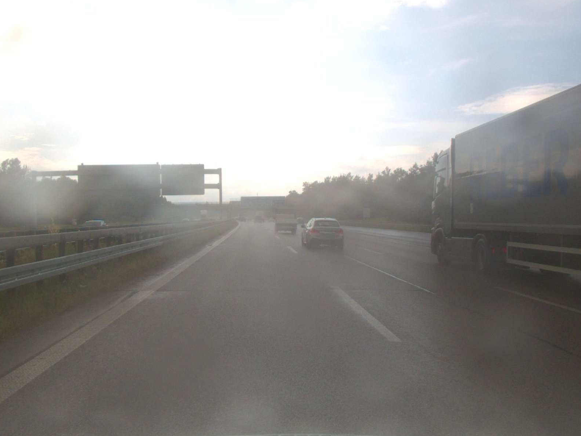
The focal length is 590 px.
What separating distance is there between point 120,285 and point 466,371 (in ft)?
29.2

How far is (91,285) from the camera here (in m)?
11.9

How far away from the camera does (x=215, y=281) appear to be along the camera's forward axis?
13.7 meters

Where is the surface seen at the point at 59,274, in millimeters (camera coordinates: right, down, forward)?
(-4052, 937, 10319)

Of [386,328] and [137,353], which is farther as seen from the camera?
[386,328]

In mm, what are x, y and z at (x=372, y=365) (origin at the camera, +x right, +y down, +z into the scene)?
(833, 1438, 6092)

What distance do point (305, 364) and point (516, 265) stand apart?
10.3 metres

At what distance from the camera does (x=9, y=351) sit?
675cm

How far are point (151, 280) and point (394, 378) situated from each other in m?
9.55

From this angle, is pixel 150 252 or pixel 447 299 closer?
pixel 447 299

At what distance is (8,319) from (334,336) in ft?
14.9

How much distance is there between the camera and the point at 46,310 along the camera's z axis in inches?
353

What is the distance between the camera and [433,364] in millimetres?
6234

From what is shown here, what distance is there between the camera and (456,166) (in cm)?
1881

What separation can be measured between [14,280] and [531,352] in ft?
24.2

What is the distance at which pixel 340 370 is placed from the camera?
592cm

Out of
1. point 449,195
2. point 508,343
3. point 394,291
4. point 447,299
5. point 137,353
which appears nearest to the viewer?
point 137,353

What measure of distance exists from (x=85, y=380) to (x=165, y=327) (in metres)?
2.45

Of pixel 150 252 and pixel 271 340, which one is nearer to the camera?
pixel 271 340

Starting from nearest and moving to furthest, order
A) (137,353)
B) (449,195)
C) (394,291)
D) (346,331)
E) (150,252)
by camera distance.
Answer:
(137,353), (346,331), (394,291), (449,195), (150,252)

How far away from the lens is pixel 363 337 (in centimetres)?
760

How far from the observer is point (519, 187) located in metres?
14.3

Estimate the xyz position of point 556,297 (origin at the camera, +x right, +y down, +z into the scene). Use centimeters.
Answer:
(521, 150, 1176)
